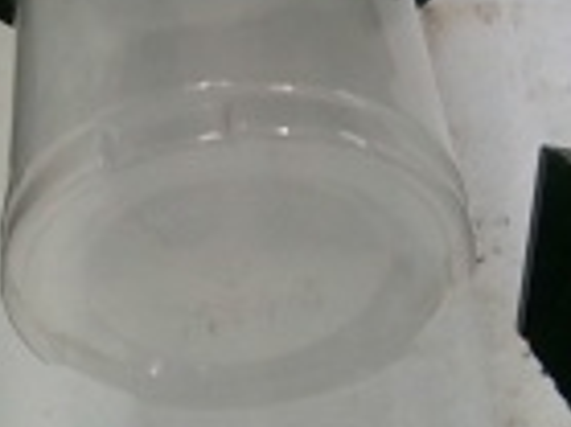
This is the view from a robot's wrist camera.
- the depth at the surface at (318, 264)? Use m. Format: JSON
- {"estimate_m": 0.119}
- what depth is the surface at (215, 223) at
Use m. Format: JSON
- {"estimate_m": 0.111}
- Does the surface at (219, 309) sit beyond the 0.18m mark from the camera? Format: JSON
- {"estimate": false}
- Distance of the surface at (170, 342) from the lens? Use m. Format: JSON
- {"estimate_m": 0.122}
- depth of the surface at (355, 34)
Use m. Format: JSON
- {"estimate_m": 0.117}
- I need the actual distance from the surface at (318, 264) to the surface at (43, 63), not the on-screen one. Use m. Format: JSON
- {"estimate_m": 0.046}
